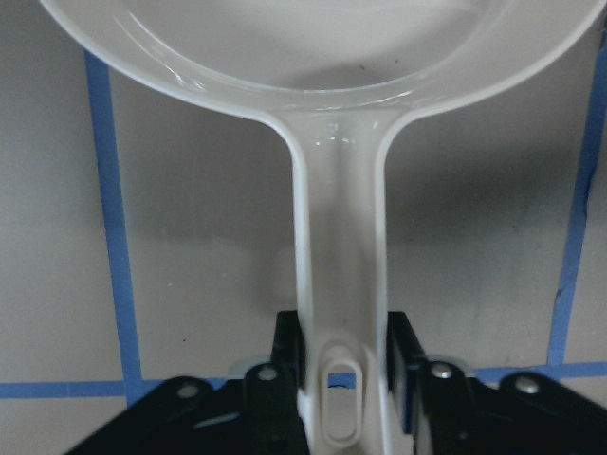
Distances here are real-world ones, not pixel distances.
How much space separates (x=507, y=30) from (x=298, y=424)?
176mm

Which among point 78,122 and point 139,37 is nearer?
point 139,37

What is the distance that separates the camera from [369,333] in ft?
0.495

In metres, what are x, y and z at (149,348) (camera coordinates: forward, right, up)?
(0.239, -0.087, -0.066)

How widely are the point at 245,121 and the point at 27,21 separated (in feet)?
0.340

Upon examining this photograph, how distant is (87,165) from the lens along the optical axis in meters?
0.212

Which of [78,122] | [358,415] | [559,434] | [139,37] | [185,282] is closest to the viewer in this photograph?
[559,434]

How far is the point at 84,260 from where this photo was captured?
0.224 metres

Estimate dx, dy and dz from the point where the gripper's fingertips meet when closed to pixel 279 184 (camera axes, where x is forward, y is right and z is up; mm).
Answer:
(61, -27, 60)

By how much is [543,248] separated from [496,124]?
74 millimetres

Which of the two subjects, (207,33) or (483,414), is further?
(207,33)

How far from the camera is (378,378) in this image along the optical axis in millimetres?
148

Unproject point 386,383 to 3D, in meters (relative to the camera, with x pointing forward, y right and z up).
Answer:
(0.147, 0.025, -0.052)

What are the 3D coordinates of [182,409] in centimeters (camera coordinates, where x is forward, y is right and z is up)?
(9.8, -2.8, -4.0)

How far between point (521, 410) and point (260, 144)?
0.521ft

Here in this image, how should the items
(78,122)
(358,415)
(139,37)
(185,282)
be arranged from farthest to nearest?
(185,282) > (78,122) > (139,37) > (358,415)

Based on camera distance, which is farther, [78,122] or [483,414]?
[78,122]

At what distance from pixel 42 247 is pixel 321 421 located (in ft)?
0.541

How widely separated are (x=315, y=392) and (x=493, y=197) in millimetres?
143

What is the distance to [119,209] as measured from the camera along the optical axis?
21.8 cm

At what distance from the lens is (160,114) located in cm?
20.8

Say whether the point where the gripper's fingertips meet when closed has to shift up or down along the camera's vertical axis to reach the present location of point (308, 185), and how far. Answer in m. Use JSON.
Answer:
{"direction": "up", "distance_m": 0.052}

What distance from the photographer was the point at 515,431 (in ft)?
0.325

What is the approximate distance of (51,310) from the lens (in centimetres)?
23.0

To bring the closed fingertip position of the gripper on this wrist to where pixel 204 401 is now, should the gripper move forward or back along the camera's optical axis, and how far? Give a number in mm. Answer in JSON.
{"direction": "back", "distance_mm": 55}

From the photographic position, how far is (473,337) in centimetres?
25.0

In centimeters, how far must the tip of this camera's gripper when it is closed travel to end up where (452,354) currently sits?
12.1
